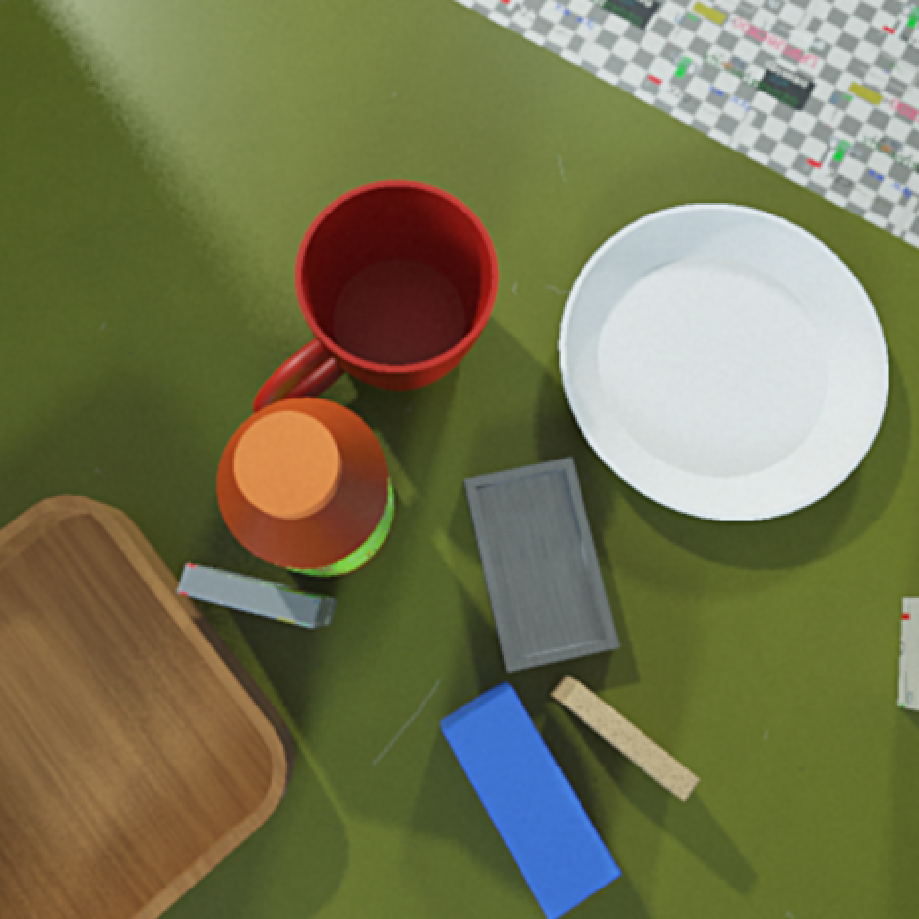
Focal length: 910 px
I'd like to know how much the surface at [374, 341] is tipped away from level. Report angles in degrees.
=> 0
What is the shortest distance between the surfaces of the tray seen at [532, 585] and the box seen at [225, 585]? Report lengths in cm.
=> 6.2
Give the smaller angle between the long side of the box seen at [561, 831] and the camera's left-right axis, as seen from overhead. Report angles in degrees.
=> 59
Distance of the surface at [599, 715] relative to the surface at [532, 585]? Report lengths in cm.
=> 6.0
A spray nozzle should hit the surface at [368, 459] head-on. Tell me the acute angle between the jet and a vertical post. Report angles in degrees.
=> 60
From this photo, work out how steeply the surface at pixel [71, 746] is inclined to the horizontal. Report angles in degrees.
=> 0
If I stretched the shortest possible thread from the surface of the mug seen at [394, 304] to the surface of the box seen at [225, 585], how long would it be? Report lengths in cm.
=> 6.0
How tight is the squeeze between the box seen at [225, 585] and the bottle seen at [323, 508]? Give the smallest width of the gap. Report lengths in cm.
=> 0.7
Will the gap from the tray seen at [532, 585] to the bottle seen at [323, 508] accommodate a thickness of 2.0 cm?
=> yep
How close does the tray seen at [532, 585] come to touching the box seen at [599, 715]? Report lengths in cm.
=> 0.7
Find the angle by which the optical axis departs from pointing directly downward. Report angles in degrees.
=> 9
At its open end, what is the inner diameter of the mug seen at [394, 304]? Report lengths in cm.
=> 7.4
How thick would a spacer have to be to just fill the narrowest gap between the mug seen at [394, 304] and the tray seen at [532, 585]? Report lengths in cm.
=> 4.4
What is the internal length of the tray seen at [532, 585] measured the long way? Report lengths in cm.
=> 7.1
